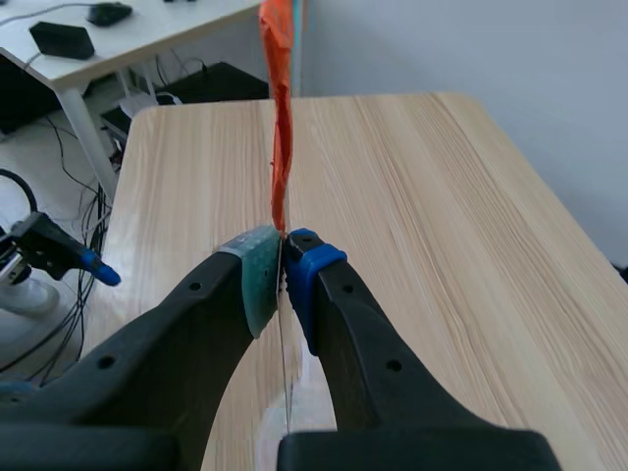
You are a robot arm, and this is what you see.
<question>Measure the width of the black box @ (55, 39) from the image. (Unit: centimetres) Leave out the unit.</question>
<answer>5.5</answer>
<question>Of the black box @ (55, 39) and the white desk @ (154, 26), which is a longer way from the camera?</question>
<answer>white desk</answer>
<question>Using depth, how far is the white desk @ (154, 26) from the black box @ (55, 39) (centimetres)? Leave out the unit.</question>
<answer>20.4</answer>
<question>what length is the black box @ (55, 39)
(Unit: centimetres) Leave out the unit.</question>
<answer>10.6</answer>
